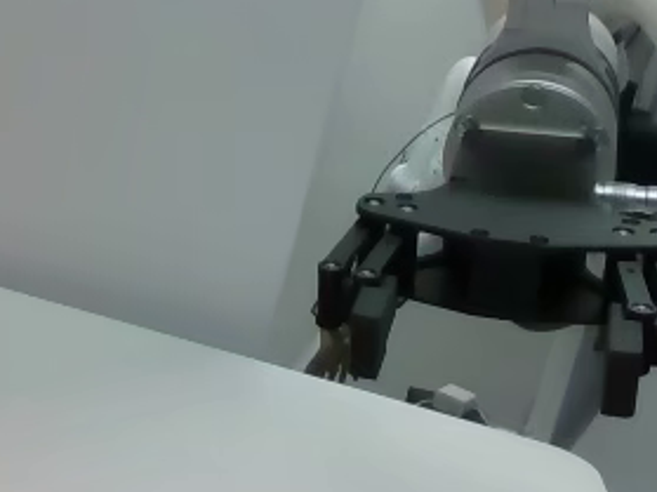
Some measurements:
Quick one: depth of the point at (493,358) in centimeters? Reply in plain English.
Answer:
The point at (493,358) is at a depth of 290.8 cm.
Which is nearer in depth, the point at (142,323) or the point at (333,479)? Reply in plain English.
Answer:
Measured from the camera, the closer of the point at (142,323) and the point at (333,479) is the point at (333,479).
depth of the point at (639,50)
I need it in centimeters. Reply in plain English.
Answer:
The camera is separated from the point at (639,50) by 223.8 cm.
